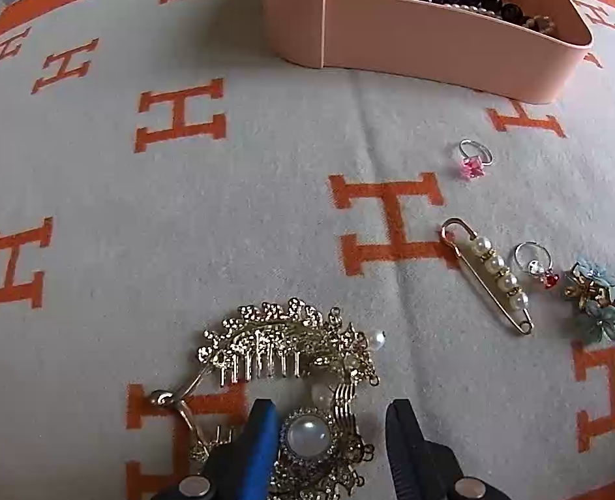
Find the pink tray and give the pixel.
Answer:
(433, 32)

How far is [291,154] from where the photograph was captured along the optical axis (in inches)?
6.66

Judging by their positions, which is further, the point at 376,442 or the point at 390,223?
the point at 390,223

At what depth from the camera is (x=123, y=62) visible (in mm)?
206

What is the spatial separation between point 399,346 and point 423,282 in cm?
2.6

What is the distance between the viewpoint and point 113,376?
0.431ft

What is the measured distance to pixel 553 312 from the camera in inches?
5.41

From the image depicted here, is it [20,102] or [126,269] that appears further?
[20,102]

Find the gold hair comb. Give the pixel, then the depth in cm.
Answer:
(282, 337), 13.5 cm

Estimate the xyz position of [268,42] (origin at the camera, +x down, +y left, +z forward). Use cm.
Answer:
(-11.8, 2.3, 20.5)

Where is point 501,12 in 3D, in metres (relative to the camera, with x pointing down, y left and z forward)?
(-0.170, -0.127, 0.217)

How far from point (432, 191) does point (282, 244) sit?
0.216 feet

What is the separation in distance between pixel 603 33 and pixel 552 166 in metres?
0.210

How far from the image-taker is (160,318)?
140 mm

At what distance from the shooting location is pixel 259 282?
145mm

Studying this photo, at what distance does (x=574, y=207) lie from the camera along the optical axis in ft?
0.520

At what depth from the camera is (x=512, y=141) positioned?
0.570ft

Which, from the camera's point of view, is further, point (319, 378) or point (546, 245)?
point (546, 245)

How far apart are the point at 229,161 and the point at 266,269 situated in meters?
0.054
